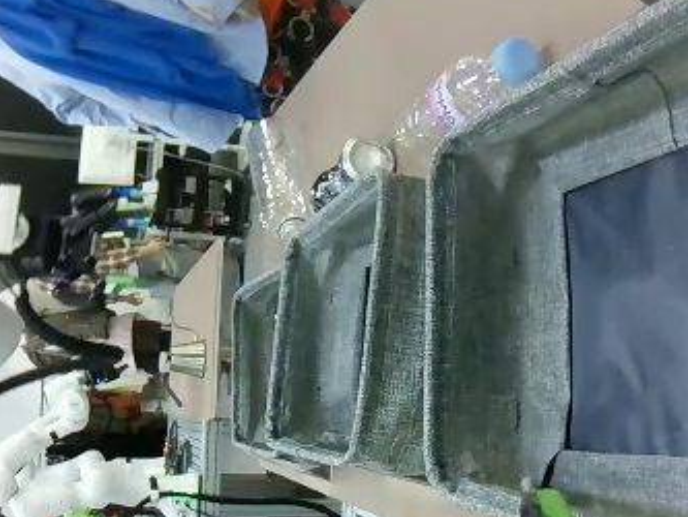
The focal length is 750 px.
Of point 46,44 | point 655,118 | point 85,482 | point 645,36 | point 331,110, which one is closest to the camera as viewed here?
point 645,36

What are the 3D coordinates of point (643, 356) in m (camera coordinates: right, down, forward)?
(0.164, 0.051, 0.383)

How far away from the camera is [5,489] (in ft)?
7.249

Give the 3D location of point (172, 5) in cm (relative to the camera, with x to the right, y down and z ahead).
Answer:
(-30.4, -46.3, 128.1)

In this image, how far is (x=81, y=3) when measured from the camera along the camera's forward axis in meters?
1.264

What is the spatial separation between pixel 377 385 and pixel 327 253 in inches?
11.66

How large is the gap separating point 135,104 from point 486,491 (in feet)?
3.893

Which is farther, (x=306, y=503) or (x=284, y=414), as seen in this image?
(x=306, y=503)

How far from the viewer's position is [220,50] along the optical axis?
1346 millimetres

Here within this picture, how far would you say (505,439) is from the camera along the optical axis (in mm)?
459

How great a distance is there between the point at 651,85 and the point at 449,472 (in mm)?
250

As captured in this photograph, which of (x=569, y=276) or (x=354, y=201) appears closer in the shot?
(x=569, y=276)

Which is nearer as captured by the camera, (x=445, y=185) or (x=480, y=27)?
(x=445, y=185)

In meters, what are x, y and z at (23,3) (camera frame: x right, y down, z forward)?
(-0.585, -0.485, 1.248)

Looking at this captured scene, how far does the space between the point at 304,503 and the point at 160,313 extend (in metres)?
3.258

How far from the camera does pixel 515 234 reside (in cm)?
48.7

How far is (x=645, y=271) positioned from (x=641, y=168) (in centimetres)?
5.8

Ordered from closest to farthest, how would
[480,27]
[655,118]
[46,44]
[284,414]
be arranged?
1. [655,118]
2. [480,27]
3. [284,414]
4. [46,44]

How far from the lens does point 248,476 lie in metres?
2.651

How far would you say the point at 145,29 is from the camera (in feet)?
4.252

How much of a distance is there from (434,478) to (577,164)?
0.209 metres

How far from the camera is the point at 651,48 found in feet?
1.022

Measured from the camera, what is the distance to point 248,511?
8.019 ft
